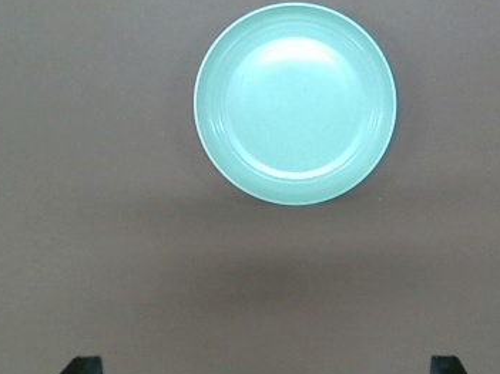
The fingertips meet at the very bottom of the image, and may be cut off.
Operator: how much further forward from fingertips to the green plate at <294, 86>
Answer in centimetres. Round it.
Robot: 40 centimetres
